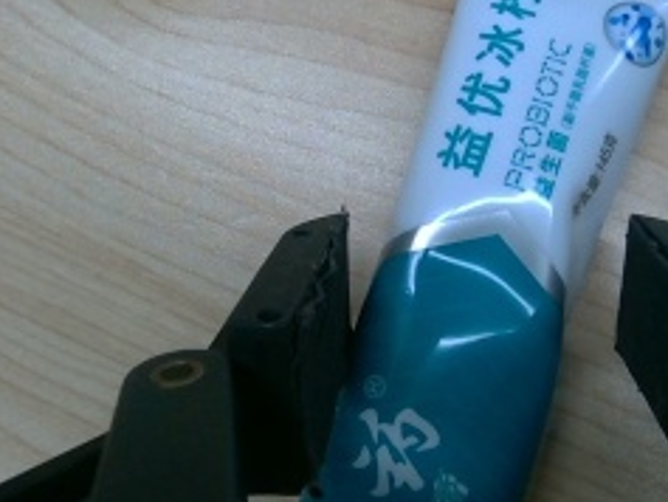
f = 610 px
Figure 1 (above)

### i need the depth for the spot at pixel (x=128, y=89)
5.1 inches

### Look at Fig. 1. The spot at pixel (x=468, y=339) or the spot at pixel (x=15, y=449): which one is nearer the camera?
the spot at pixel (x=468, y=339)

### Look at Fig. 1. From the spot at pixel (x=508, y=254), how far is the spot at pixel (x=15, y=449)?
3.9 inches

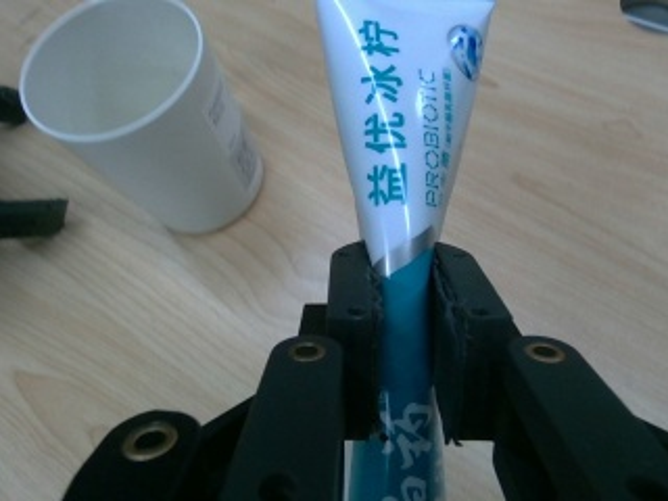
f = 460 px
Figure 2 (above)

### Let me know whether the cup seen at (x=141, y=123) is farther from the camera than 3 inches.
yes

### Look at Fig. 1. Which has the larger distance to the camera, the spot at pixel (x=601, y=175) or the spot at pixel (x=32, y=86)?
the spot at pixel (x=32, y=86)

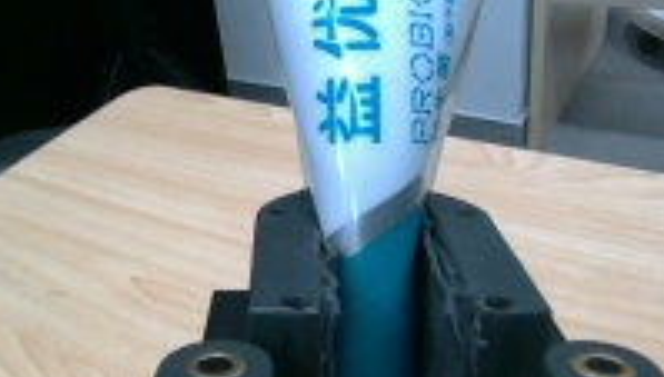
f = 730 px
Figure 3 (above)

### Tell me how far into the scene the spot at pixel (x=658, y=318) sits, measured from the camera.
11.9 inches

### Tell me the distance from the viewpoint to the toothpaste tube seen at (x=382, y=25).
3.4 inches

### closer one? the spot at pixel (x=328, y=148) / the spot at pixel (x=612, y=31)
the spot at pixel (x=328, y=148)

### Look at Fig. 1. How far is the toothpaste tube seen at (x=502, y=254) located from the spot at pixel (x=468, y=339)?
0.6 inches

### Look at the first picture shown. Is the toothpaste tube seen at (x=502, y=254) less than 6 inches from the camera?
yes

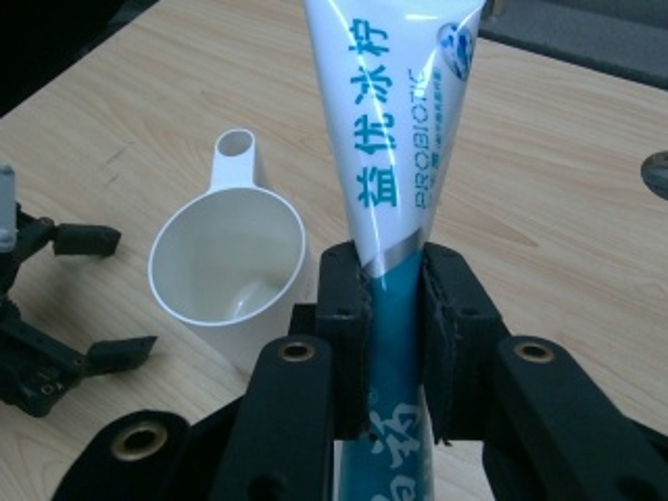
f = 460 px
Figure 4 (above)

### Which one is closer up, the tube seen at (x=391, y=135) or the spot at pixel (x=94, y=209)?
the tube seen at (x=391, y=135)

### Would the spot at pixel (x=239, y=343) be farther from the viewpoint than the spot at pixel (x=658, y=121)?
no

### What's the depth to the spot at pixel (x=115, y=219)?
14.3 inches

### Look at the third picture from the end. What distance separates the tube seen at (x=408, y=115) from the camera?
3.5 inches

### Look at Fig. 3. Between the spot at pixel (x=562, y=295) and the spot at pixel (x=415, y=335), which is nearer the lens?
the spot at pixel (x=415, y=335)

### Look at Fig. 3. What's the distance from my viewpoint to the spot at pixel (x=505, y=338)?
3.0 inches

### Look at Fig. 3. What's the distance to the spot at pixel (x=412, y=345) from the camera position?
3.7 inches

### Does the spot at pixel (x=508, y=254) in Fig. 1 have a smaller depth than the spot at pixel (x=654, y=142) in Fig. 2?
yes

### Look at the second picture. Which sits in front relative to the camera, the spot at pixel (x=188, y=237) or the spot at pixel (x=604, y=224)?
the spot at pixel (x=604, y=224)

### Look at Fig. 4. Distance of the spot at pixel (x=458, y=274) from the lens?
3.4 inches

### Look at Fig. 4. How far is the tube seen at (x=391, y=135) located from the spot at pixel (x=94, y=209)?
13.7 inches

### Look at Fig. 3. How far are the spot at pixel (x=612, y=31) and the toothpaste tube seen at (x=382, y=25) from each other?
79.6 inches

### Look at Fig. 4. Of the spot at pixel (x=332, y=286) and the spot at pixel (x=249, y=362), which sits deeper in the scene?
the spot at pixel (x=249, y=362)

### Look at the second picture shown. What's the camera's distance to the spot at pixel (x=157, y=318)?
9.7 inches

